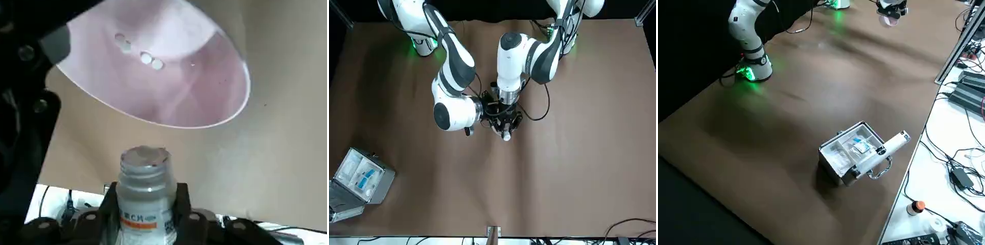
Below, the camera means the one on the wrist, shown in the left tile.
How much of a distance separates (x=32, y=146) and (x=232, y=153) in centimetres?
44.9

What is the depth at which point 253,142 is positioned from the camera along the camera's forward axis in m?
0.48

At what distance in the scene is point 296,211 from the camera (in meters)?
0.58

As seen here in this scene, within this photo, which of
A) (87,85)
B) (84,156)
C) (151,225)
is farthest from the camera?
(84,156)

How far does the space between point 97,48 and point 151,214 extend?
11.8 cm

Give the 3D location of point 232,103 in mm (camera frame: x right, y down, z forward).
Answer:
(39, -11, 146)

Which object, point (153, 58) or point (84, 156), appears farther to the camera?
point (84, 156)

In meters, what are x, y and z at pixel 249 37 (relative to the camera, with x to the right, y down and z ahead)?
(0.127, -0.127, 0.378)

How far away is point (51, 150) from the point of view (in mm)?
540

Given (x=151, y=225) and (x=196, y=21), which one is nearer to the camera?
(x=151, y=225)

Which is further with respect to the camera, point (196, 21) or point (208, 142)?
point (208, 142)

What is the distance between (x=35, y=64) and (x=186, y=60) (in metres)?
0.12

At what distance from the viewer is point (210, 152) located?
0.51m

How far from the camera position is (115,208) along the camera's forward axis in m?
0.13

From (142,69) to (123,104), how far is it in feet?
0.10

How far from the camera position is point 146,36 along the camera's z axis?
181 mm

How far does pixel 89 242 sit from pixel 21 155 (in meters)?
0.04

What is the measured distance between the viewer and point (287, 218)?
0.60 metres

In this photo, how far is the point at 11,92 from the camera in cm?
8.9

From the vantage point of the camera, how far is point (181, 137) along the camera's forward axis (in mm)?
492

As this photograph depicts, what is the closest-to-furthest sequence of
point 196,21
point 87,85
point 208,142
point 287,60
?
point 196,21
point 87,85
point 287,60
point 208,142

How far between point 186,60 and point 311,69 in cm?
30.4

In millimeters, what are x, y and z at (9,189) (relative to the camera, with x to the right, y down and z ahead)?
(-59, 25, 99)
